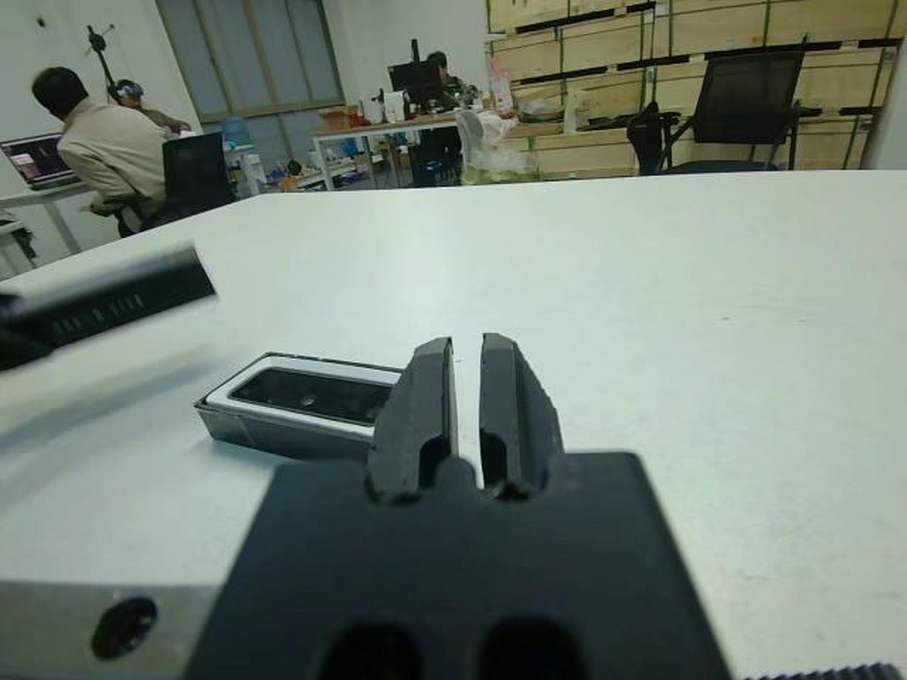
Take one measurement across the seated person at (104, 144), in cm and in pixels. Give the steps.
Physical size: about 38.1 cm
Edges: (69, 165), (150, 119)
Size in the image = sqrt((150 - 69)^2 + (165 - 119)^2) = 93 px
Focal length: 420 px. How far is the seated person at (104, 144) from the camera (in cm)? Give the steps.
Distance from the camera = focal length * physical size / size in the image = 420 * 38.1 / 93 = 172.1 cm
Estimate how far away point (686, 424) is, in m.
0.18
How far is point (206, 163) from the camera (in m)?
1.93
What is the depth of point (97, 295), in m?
0.22
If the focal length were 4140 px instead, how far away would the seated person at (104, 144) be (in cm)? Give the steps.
Distance from the camera = focal length * physical size / size in the image = 4140 * 38.1 / 93 = 1696.1 cm
